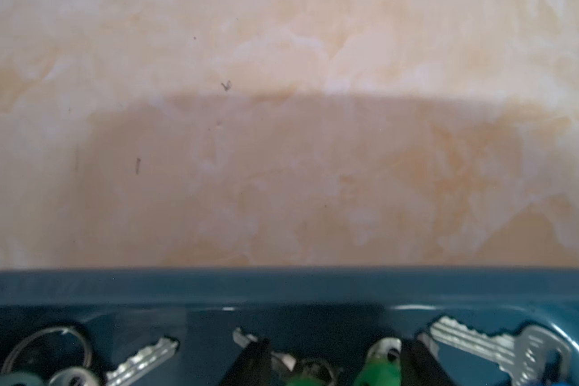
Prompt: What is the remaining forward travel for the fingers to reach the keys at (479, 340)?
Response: Roughly 1.5 centimetres.

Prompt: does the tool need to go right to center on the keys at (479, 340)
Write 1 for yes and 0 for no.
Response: 1

